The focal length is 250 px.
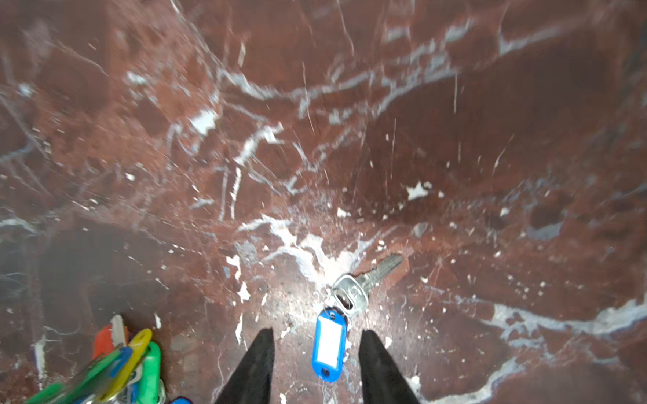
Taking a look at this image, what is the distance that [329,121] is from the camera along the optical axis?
0.167 metres

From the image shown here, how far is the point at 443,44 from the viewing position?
15.3 centimetres

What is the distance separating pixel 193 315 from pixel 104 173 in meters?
0.133

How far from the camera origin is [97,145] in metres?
0.197

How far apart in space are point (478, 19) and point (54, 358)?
0.426 m

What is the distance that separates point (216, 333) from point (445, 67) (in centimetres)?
23.9

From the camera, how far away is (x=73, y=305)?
0.704 feet

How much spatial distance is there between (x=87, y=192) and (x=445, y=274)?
28.6 cm

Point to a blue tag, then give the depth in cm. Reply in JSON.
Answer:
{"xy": [328, 345], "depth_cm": 17.9}

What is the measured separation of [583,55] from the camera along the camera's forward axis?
0.143m

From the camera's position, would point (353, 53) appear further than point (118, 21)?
No

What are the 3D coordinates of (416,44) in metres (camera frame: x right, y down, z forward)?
(0.057, -0.092, 0.155)

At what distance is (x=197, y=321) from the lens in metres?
0.195

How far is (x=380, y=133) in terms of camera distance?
0.163 metres

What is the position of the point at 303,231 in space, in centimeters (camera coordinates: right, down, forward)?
(-1.5, 2.0, 17.6)

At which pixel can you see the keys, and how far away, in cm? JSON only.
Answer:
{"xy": [367, 282], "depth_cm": 17.2}

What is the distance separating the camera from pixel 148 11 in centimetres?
18.0

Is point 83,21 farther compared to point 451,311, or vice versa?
point 83,21
